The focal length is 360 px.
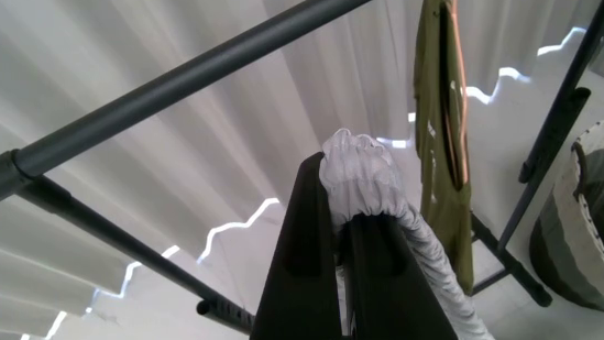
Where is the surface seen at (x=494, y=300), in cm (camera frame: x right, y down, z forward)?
(61.4, 41.7, 111.3)

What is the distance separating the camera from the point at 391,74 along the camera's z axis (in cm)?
128.0

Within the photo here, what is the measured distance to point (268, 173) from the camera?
55.05 inches

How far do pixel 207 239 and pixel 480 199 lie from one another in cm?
110.5

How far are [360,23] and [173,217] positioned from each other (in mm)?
943

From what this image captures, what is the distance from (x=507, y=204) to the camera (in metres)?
1.28

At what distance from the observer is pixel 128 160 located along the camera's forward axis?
3.498 feet

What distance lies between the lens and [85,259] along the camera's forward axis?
129.3 cm

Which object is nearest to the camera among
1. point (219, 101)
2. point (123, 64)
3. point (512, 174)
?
point (123, 64)

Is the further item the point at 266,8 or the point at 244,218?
the point at 244,218

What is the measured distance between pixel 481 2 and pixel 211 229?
1.34 m

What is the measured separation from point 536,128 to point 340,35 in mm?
936

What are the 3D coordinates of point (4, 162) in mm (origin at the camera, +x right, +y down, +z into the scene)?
(-227, -6, 266)

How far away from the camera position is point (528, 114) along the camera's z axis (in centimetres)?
147.0

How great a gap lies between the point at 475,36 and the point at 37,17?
1365mm

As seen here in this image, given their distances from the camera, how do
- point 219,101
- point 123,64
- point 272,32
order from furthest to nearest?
point 219,101 → point 123,64 → point 272,32

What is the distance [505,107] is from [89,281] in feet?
6.04

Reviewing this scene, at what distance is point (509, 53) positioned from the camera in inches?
57.56

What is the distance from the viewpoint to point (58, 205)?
12.41 inches

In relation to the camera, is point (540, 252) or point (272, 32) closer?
point (272, 32)

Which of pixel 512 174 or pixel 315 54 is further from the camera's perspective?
pixel 512 174

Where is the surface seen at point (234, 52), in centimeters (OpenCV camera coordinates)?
(-4.1, -7.3, 22.0)

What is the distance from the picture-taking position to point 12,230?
1049 millimetres
